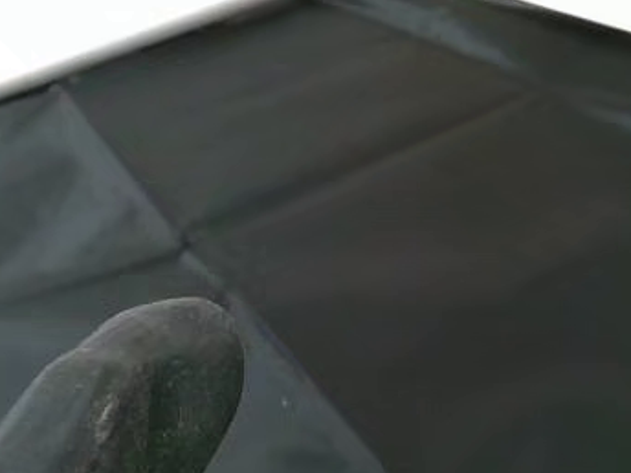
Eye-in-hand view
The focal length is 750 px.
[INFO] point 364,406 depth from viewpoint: 21.2 cm.
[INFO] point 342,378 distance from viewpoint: 22.3 cm.
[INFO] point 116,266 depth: 30.7 cm.
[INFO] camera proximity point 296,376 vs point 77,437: Point 77,437.
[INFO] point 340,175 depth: 33.5 cm.
